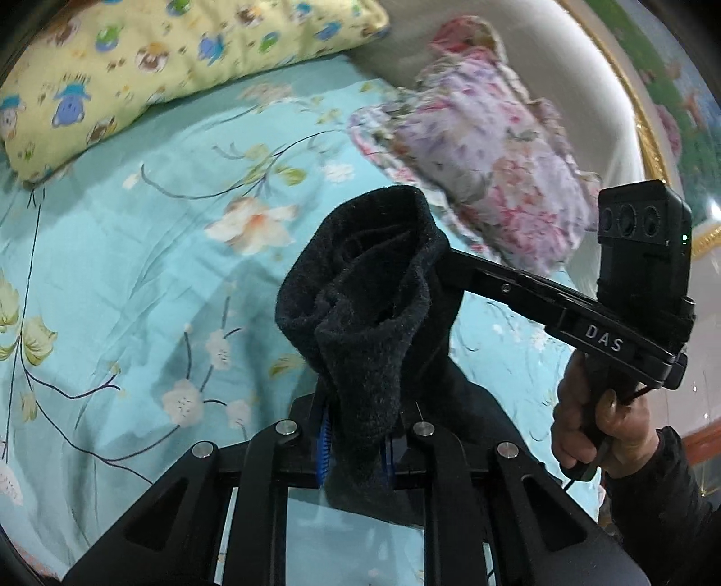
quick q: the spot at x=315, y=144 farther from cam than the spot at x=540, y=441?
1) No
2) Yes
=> 1
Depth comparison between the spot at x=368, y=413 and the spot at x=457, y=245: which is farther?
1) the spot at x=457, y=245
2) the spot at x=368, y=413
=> 1
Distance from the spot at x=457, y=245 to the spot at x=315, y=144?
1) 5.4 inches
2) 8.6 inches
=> 2
